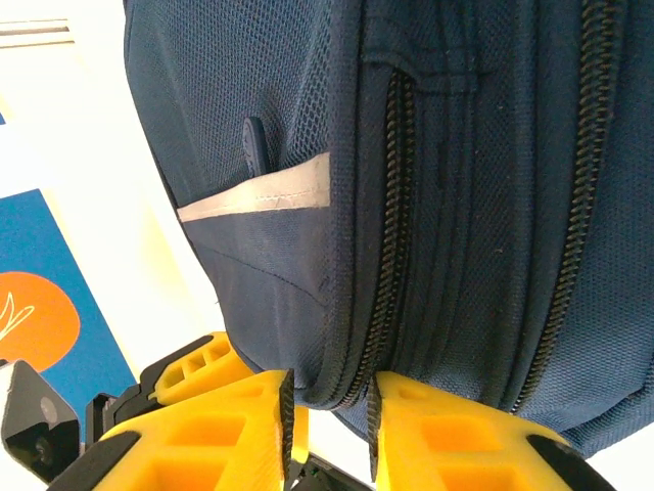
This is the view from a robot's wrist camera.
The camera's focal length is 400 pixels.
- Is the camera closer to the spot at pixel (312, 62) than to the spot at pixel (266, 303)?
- Yes.
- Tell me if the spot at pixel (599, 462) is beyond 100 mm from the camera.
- Yes.
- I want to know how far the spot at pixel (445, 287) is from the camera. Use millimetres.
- 87 mm.
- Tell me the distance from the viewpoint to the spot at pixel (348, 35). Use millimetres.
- 63 mm.
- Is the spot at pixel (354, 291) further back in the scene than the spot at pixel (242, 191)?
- No.
